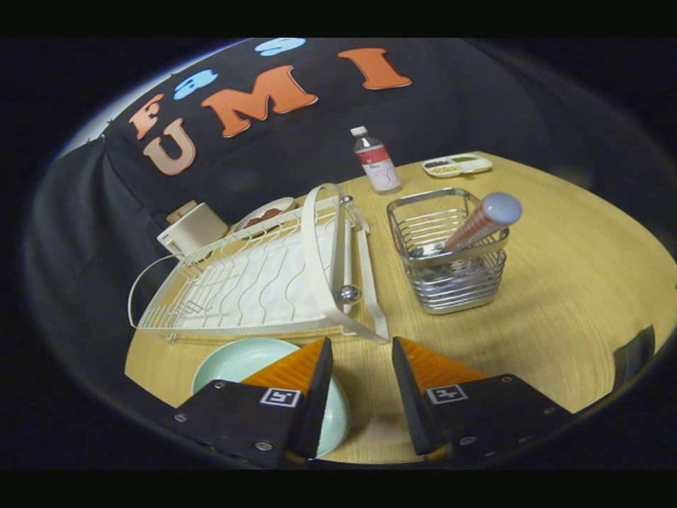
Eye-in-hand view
the spot at (537, 347) vs the plate at (233, 361) nearer: spot at (537, 347)
the spot at (203, 264) range from camera (inches): 21.3
direct distance the plate at (233, 361)–the spot at (537, 347) (inches): 12.7
the spot at (364, 174) compared to the spot at (546, 212), nearer: spot at (546, 212)
lens-to-spot at (340, 375) distance (inches): 7.4
farther one between the spot at (203, 306) and the spot at (164, 271): spot at (164, 271)
3D distance between the spot at (203, 264) and the spot at (340, 375) (inches): 20.2
true distance the spot at (203, 306) to the spot at (546, 212) (inches): 24.5
